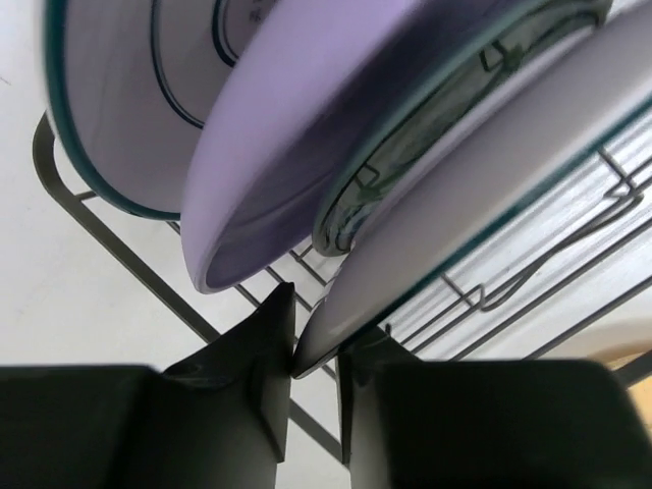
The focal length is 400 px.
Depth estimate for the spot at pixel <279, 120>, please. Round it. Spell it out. three inches
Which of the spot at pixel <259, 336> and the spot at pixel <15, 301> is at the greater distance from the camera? the spot at pixel <15, 301>
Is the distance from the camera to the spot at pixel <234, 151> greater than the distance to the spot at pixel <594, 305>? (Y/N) N
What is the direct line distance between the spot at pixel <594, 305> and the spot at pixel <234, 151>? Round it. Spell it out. eleven inches
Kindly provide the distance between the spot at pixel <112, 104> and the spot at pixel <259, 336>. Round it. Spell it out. three inches
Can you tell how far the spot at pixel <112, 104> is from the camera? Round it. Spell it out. four inches
